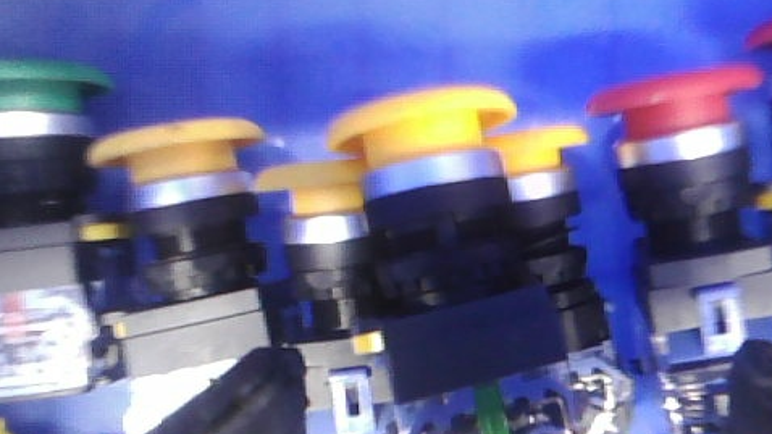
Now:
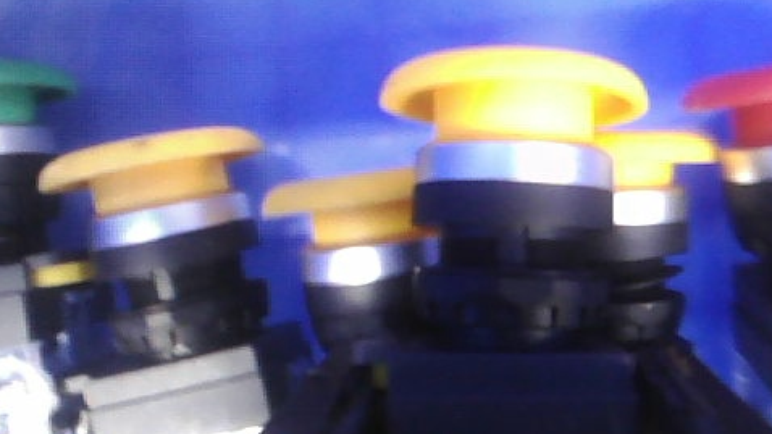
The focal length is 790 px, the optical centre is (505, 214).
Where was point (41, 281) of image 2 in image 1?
[85, 236]
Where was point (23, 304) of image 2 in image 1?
[71, 253]
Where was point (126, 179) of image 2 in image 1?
[155, 157]
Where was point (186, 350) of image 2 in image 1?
[203, 292]
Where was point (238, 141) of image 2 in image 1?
[244, 129]
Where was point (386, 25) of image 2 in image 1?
[365, 46]
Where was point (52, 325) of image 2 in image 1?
[90, 273]
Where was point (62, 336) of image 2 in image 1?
[97, 283]
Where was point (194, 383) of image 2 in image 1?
[209, 317]
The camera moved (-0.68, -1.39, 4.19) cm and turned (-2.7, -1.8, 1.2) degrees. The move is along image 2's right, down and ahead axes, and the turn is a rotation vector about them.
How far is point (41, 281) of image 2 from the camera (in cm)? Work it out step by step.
In image 1: (85, 236)
Lens distortion: small
Corrected for the turn = (85, 236) rotated by (2.7, 1.8, -1.2) degrees = (117, 207)
Parallax in x = 117 - 41 = 76 px
Pixels from centre = 117 - 505 = -388 px
Depth = (focal length * move right - pixels from centre * move ahead) / parallax = (790 * (-0.68) - (-388) * 4.19) / 76 = (-537.2 - (-1625.72)) / 76 = 1088.52 / 76 = 14.3 cm
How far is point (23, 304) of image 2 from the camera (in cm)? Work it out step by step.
In image 1: (71, 253)
Lens distortion: small
Corrected for the turn = (71, 253) rotated by (2.7, 1.8, -1.2) degrees = (104, 224)
Parallax in x = 104 - 23 = 81 px
Pixels from centre = 104 - 505 = -401 px
Depth = (focal length * move right - pixels from centre * move ahead) / parallax = (790 * (-0.68) - (-401) * 4.19) / 81 = (-537.2 - (-1680.19)) / 81 = 1142.99 / 81 = 14.1 cm
